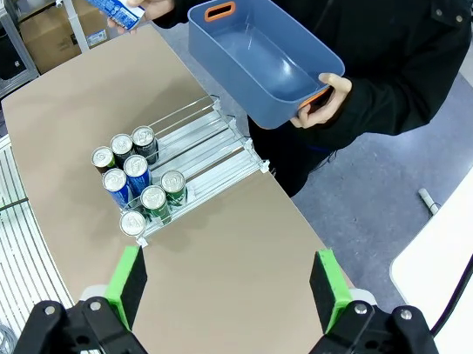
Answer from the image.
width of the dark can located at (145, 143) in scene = 54 millimetres.
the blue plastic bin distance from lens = 650 millimetres.
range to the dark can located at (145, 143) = 689 millimetres.
